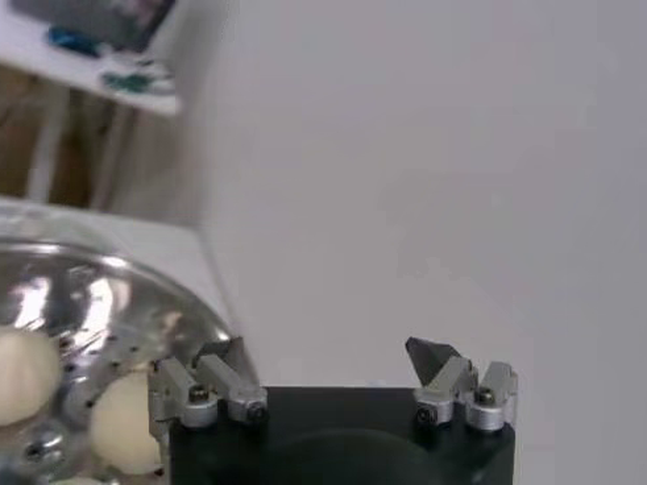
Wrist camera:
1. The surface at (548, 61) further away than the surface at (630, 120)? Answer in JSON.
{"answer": true}
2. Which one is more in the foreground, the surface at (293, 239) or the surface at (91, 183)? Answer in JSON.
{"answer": "surface at (293, 239)"}
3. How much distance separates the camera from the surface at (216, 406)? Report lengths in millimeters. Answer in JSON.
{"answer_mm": 144}
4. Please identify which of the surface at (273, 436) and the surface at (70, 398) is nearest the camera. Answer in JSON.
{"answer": "surface at (273, 436)"}
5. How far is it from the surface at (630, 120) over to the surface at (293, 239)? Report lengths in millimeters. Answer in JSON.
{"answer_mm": 452}
